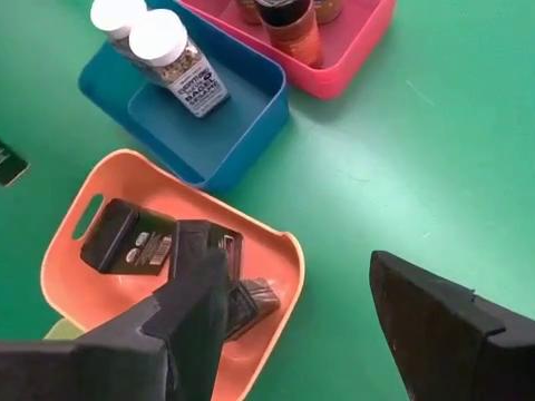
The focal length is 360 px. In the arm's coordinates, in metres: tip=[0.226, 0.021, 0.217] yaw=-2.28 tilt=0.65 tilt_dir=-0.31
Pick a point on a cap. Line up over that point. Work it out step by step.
Cap: at (110, 18)
Spot straight below the gripper: (350, 281)
Offset right in the image ≈ -0.179 m
Offset up in the image ≈ 0.214 m
Image right, in the arm's axes = (cos(yaw), sin(yaw)) = (cos(-2.28), sin(-2.28)) = (-0.651, -0.759)
Image up, in the arm's axes = (-sin(yaw), cos(yaw)) = (0.759, -0.651)
Move = offset right × image right + offset up × image up = -0.179 × (-0.651, -0.759) + 0.214 × (0.759, -0.651) = (0.279, -0.003) m
Goal = tip + move = (0.226, 0.021) + (0.279, -0.003) = (0.505, 0.018) m
Length of the move = √(0.279² + (-0.003)²) = 0.279 m
Already lined up (within 0.02 m)? 0.279 ≥ 0.02, so no
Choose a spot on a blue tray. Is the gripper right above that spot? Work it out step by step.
Blue tray: at (207, 148)
Spot straight below the gripper: (350, 281)
Offset right in the image ≈ -0.137 m
Offset up in the image ≈ 0.134 m
Image right, in the arm's axes = (cos(yaw), sin(yaw)) = (cos(-2.28), sin(-2.28)) = (-0.651, -0.759)
Image up, in the arm's axes = (-sin(yaw), cos(yaw)) = (0.759, -0.651)
Move = offset right × image right + offset up × image up = -0.137 × (-0.651, -0.759) + 0.134 × (0.759, -0.651) = (0.191, 0.017) m
Goal = tip + move = (0.226, 0.021) + (0.191, 0.017) = (0.417, 0.038) m
Length of the move = √(0.191² + 0.017²) = 0.192 m
Lined up (within 0.02 m)? 0.192 ≥ 0.02, so no
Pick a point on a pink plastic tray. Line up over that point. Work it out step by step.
Pink plastic tray: at (326, 81)
Spot straight below the gripper: (350, 281)
Offset right in the image ≈ -0.010 m
Offset up in the image ≈ 0.170 m
Image right, in the arm's axes = (cos(yaw), sin(yaw)) = (cos(-2.28), sin(-2.28)) = (-0.651, -0.759)
Image up, in the arm's axes = (-sin(yaw), cos(yaw)) = (0.759, -0.651)
Move = offset right × image right + offset up × image up = -0.010 × (-0.651, -0.759) + 0.170 × (0.759, -0.651) = (0.136, -0.103) m
Goal = tip + move = (0.226, 0.021) + (0.136, -0.103) = (0.362, -0.082) m
Length of the move = √(0.136² + (-0.103)²) = 0.171 m
Already lined up (within 0.02 m)? 0.171 ≥ 0.02, so no
